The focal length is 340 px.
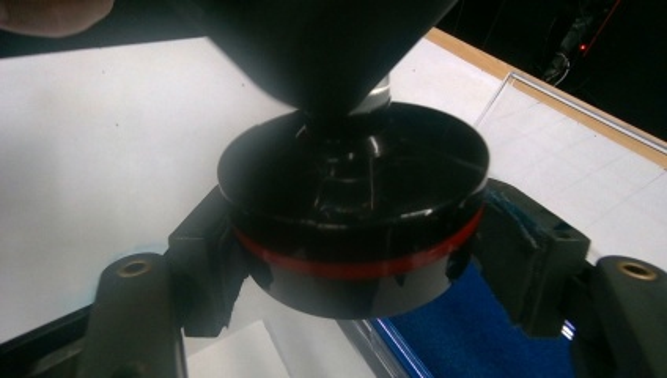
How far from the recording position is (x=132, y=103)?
0.937 feet

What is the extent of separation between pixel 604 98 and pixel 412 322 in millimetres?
1809

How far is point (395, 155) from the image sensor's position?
8.2cm

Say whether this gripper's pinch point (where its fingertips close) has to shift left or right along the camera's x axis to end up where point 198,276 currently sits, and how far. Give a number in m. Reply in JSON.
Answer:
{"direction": "left", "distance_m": 0.037}

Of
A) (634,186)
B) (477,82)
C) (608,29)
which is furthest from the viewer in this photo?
(608,29)

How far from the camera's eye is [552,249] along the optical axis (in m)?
0.069

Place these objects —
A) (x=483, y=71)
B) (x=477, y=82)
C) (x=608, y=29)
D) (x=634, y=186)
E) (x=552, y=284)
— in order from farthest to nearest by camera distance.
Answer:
(x=608, y=29) > (x=483, y=71) > (x=477, y=82) > (x=634, y=186) > (x=552, y=284)

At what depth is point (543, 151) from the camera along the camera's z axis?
290 mm

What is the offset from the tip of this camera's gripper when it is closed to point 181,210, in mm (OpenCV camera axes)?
(-101, 4, 96)

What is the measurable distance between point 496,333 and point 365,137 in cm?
12.4

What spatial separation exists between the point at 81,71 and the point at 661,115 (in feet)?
5.925

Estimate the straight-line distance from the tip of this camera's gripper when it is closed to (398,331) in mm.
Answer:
69

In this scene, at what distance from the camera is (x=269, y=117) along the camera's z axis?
290mm

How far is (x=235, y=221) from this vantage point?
7.9 centimetres

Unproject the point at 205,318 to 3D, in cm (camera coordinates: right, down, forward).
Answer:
(-2.8, 2.8, 7.4)

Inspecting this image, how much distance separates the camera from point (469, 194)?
7.1 centimetres

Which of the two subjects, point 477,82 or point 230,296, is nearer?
point 230,296

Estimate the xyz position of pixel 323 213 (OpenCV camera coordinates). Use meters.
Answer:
(-0.002, 0.005, 0.070)

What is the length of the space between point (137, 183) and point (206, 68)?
0.551 feet

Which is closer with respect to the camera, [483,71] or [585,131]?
[585,131]

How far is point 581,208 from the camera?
0.795 feet

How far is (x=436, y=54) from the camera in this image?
42.4 centimetres

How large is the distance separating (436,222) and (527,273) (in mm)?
25

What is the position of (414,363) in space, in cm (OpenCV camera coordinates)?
(3.4, 7.2, 14.1)

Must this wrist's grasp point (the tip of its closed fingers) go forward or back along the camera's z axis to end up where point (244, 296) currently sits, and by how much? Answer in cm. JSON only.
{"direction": "forward", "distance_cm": 5.9}

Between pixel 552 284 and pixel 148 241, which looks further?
pixel 148 241

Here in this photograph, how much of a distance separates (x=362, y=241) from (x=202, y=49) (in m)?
0.374
